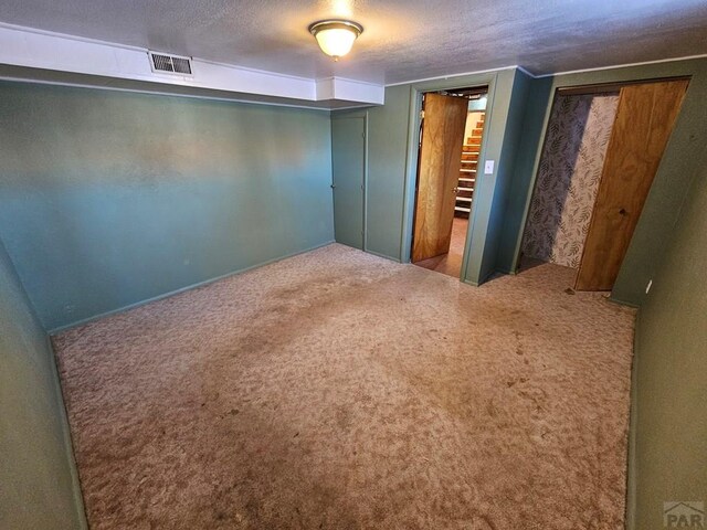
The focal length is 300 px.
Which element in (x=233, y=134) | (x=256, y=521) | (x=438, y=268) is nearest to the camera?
(x=256, y=521)

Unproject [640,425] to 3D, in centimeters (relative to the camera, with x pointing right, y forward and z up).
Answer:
(151, 157, -85)

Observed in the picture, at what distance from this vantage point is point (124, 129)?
257 cm

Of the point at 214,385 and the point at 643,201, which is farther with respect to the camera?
the point at 643,201

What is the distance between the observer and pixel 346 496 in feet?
4.55

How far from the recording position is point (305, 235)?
4348 millimetres

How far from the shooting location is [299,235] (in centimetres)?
427

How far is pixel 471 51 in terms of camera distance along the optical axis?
209 centimetres

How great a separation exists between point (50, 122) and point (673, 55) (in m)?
4.64

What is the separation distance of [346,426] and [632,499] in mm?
1327

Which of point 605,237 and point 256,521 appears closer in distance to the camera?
point 256,521

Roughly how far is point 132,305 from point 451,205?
155 inches

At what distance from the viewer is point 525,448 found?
158 centimetres

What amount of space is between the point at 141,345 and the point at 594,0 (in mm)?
3452

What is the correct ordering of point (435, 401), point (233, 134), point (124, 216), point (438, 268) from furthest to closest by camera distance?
point (438, 268) → point (233, 134) → point (124, 216) → point (435, 401)

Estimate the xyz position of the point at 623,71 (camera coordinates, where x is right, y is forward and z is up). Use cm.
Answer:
(224, 248, 161)

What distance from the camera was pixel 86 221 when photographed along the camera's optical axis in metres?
2.54

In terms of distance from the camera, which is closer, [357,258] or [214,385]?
[214,385]

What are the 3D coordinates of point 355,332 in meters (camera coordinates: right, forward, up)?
(0.01, 2.55, -0.58)

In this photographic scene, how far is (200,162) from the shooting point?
3086mm

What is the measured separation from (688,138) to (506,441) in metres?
2.73

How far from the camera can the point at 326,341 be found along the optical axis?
245 centimetres

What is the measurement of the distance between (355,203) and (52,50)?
122 inches
